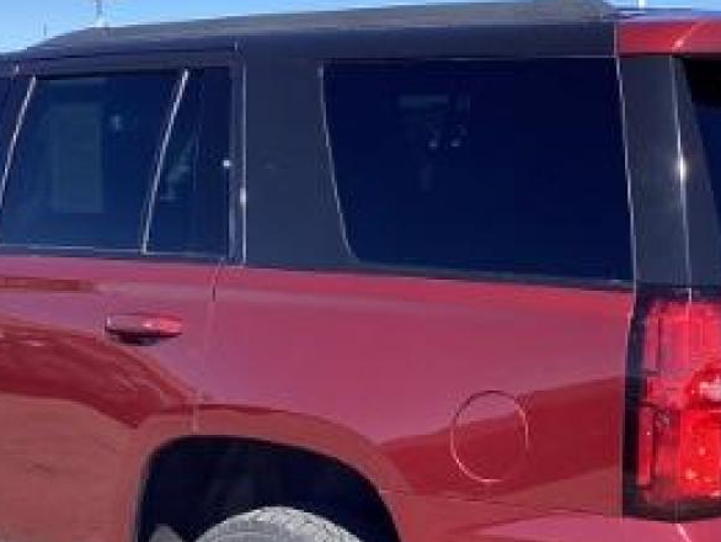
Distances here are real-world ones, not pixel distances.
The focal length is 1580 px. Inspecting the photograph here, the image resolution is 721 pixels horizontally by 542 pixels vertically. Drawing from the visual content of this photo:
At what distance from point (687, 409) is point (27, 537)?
187 centimetres

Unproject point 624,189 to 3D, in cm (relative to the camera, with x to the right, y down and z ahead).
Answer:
(51, -16, 307)

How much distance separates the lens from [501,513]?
9.94 feet

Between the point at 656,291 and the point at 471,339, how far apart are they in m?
0.38

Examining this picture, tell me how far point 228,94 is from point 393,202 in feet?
1.98

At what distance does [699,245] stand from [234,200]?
1.16 metres

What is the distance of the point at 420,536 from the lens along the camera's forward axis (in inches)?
124

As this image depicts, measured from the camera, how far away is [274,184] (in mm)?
3597

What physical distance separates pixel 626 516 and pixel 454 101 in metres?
1.00

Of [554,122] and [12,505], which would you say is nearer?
[554,122]

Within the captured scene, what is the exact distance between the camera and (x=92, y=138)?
4.11m

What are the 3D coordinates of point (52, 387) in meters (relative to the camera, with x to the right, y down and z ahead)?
(-0.75, 0.28, 3.83)

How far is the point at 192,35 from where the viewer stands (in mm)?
3999

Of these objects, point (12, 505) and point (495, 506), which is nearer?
point (495, 506)

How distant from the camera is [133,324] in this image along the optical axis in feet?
12.0

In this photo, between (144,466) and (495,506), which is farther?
(144,466)

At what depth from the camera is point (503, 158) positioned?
328cm

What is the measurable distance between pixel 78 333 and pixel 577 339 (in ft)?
4.45

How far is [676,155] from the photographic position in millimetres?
3030

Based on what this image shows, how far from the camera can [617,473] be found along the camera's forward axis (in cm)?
290

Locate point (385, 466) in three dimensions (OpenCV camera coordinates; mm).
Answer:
(51, 394, 3170)
